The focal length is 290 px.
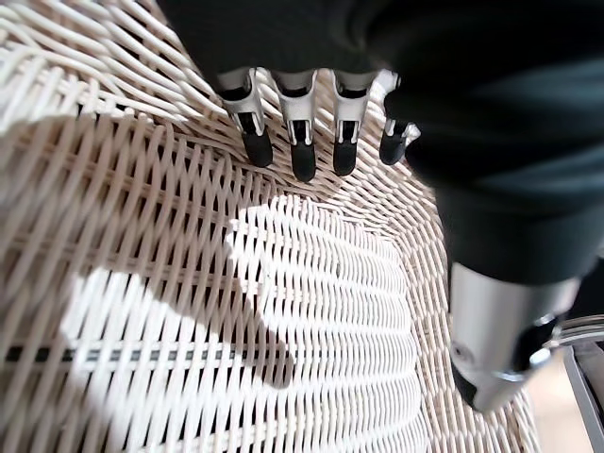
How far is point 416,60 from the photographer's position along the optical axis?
0.050 meters

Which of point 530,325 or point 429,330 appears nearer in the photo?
point 530,325

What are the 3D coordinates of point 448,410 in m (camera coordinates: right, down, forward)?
(0.102, 0.122, 0.216)

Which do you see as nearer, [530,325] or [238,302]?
[530,325]

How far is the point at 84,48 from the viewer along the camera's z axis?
4.29 inches

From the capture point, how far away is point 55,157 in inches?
4.00

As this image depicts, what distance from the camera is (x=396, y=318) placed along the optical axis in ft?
0.760

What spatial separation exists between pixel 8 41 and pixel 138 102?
4.2 cm

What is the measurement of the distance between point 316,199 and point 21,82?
0.145m

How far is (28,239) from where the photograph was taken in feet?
0.302

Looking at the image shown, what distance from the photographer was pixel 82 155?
108 millimetres

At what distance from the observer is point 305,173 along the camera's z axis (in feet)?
0.515

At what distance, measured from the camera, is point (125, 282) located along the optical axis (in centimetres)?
10.9

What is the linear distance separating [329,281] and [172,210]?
0.103 meters

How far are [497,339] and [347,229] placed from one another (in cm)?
15.4

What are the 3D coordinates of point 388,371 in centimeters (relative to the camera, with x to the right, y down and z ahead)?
(5.5, 9.0, 20.6)

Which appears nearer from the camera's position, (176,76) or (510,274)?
(510,274)
